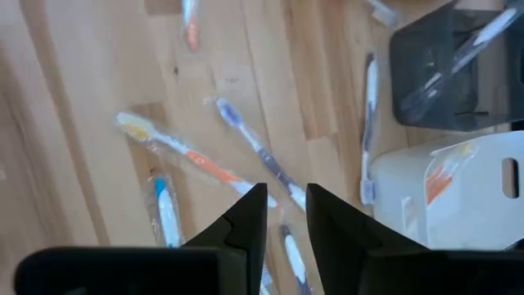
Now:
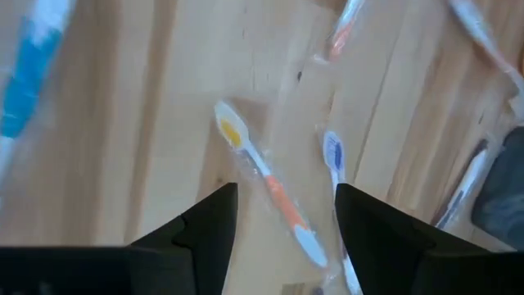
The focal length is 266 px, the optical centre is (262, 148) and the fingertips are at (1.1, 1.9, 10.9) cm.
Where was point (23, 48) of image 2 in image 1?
out of view
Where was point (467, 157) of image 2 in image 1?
[363, 72]
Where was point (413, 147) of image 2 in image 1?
[305, 85]
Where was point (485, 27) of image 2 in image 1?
out of view
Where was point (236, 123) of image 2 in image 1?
[138, 122]
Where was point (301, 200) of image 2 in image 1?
[225, 160]
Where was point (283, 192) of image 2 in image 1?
[209, 162]
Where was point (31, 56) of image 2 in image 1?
out of view
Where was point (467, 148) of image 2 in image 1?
[359, 66]
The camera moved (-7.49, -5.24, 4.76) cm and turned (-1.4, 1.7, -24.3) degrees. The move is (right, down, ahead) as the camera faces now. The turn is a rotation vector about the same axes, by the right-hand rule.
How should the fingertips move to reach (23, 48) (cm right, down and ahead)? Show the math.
Match in image 1: out of view, so can't triangulate
Estimated depth ≈ 12.8 cm
Right of the camera = (x − centre x) × depth / focal length = (23 − 262) × 12.8 / 266 = -11.5 cm
Down from the camera = (y − centre y) × depth / focal length = (48 − 148) × 12.8 / 266 = -4.8 cm
Offset = (right, down, depth) − fingertips = (-11.5, -4.8, 12.8) − (1.1, 1.9, 10.9) = (-12.6, -6.7, 1.9) cm
Between the fingers? no
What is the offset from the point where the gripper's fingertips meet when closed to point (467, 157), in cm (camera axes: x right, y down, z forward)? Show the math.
Match in image 1: (363, 72)
Lens distortion: small
Corrected for the turn = (363, 72) rotated by (1.4, -1.7, 24.3) degrees = (378, 113)
Parallax in x = 378 − 467 = -89 px
Pixels from centre = 378 − 262 = 116 px
Depth = (focal length × move right − pixels from centre × move ahead) / parallax = (266 × (-7.49) − 116 × 4.76) / (-89) = (-1992.34 − 552.16) / (-89) = -2544.5 / (-89) = 28.6 cm
Right of the camera ≈ 22.4 cm
Down from the camera ≈ 1.0 cm
Offset = (right, down, depth) − fingertips = (22.4, 1.0, 28.6) − (1.1, 1.9, 10.9) = (21.3, -0.9, 17.7) cm
Between the fingers? no
